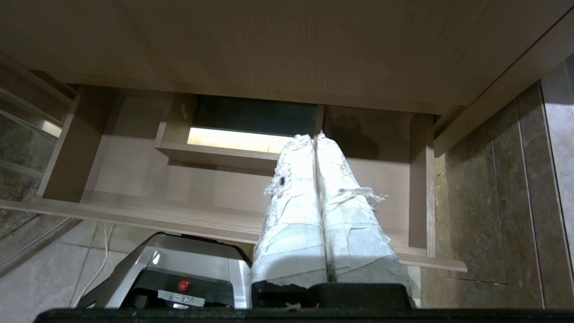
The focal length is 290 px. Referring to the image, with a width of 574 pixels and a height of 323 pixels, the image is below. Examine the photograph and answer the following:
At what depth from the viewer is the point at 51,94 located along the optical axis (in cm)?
78.8

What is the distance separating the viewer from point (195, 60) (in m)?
0.56

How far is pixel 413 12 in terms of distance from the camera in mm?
397

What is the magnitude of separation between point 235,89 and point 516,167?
59.7 cm

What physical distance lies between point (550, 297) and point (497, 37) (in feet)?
1.35

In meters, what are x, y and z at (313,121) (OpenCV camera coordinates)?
(0.077, -0.127, 0.880)

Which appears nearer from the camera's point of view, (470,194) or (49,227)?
(470,194)

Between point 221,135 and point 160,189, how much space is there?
236 mm

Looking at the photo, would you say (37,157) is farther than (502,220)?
Yes

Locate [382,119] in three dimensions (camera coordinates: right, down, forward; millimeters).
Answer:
(277, -130, 842)

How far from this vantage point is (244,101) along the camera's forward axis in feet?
3.00

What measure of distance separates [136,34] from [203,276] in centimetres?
57.3

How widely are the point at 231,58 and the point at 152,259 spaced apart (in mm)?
564

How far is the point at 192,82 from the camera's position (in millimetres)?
640

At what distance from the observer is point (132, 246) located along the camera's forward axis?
1001mm

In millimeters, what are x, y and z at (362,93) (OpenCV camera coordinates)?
(155, -147, 603)

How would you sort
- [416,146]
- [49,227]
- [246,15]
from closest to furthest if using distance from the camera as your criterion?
[246,15] < [416,146] < [49,227]

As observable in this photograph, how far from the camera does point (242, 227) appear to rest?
2.523 ft

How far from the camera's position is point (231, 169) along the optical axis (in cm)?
81.4

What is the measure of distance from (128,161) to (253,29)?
594 mm

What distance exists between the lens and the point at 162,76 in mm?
633

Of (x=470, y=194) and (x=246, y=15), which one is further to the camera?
(x=470, y=194)

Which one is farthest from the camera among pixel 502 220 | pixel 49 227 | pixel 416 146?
pixel 49 227
